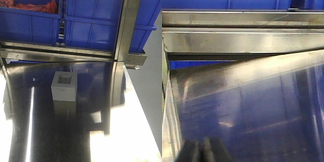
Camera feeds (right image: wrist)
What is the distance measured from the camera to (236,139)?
15.92 inches

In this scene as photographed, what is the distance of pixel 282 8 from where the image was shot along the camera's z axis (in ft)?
2.328

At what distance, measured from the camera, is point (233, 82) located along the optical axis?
547 millimetres

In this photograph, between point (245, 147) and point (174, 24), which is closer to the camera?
point (245, 147)

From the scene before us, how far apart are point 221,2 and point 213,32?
0.086m

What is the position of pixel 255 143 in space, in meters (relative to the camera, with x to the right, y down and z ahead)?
(0.014, 0.072, 0.396)

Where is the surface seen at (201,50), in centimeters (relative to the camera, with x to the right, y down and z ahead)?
(-7.7, -5.7, 62.8)

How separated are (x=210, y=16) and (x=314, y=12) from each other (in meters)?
0.196

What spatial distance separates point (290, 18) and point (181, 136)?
34.9cm

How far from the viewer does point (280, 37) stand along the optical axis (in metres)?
0.642

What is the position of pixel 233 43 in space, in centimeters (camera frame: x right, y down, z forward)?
(-1.9, -7.0, 63.3)

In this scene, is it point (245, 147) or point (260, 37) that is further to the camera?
point (260, 37)

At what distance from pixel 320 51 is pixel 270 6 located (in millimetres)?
136

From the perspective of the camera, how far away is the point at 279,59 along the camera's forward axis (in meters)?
0.625

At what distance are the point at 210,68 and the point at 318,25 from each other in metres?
0.228

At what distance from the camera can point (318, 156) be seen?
372 mm

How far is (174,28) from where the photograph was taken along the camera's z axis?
0.631 metres

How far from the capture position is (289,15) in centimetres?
65.7

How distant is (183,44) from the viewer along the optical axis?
2.043 ft
